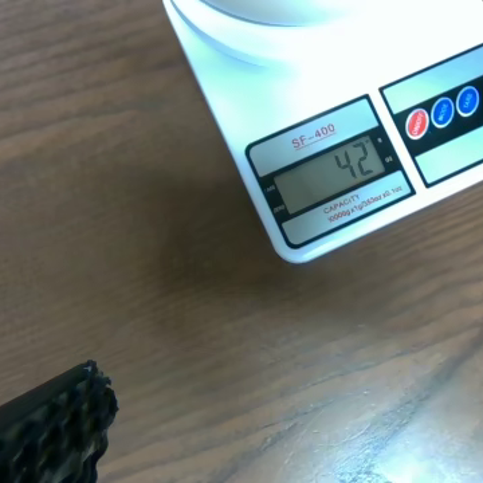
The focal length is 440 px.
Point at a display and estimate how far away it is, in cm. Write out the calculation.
Position in the image: (348, 165)
Edge pixels: (282, 195), (376, 153)
Span in the image = sqrt((376 - 282)^2 + (195 - 153)^2) = 103 px
Real span: about 5.1 cm
Depth = focal length * real span / span in the image = 440 * 5.1 / 103 = 21.8 cm
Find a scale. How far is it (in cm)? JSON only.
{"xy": [372, 101], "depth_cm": 21.6}
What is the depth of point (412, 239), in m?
0.223
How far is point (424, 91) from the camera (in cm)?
21.7
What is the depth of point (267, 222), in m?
0.208
